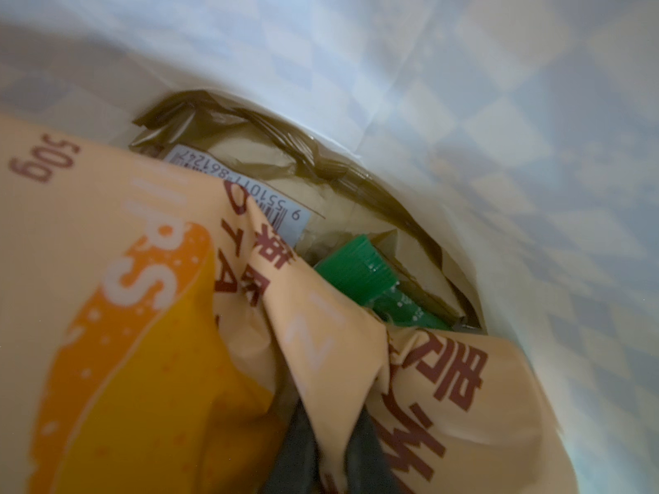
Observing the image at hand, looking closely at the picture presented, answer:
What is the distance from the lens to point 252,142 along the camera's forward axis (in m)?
0.113

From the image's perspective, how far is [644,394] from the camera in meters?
0.069

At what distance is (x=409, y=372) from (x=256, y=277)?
0.184ft

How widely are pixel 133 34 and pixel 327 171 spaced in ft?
0.236

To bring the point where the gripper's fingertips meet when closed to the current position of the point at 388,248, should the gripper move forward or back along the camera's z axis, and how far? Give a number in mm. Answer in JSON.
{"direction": "forward", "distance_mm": 22}

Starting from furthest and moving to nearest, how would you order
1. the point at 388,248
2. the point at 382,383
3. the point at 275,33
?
the point at 388,248 → the point at 382,383 → the point at 275,33

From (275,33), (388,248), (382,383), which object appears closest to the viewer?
(275,33)

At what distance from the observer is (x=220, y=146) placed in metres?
0.109

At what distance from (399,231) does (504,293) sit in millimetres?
45

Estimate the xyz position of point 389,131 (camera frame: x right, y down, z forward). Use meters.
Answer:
(0.016, -0.029, 0.073)

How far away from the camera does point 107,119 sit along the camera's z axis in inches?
3.84

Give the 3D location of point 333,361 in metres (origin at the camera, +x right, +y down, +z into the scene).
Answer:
(0.001, 0.030, 0.077)

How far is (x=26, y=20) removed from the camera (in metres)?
0.062

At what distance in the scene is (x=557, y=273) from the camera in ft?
0.228

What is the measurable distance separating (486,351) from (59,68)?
0.154 meters

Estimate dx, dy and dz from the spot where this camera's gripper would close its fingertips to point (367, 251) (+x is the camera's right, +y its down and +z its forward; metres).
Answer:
(0.014, -0.048, 0.006)

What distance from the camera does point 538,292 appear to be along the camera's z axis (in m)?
0.083

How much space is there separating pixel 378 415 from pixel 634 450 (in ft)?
0.239

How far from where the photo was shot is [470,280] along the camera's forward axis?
0.399 ft

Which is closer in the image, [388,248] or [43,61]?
[43,61]

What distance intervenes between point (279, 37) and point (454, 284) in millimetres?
112

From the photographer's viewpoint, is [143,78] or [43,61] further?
[143,78]

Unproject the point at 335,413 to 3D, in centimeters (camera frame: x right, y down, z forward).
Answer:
(0.2, 3.9, 7.1)

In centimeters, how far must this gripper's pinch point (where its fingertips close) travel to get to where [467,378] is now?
4.7

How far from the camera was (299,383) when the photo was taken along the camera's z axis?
7.3 cm

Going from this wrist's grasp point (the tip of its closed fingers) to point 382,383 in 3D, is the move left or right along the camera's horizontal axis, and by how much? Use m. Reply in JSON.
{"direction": "right", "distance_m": 0.017}

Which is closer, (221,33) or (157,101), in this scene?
(221,33)
